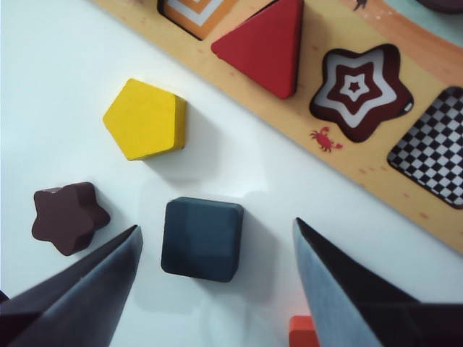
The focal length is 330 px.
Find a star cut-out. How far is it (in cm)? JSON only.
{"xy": [381, 99], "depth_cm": 11.9}
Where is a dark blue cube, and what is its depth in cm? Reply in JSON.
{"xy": [201, 242], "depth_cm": 13.7}
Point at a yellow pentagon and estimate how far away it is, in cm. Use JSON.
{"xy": [143, 119], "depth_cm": 14.0}
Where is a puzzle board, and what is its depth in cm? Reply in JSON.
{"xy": [372, 27], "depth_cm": 11.0}
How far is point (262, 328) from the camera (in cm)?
15.2
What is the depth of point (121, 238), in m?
0.104
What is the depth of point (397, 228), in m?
0.130
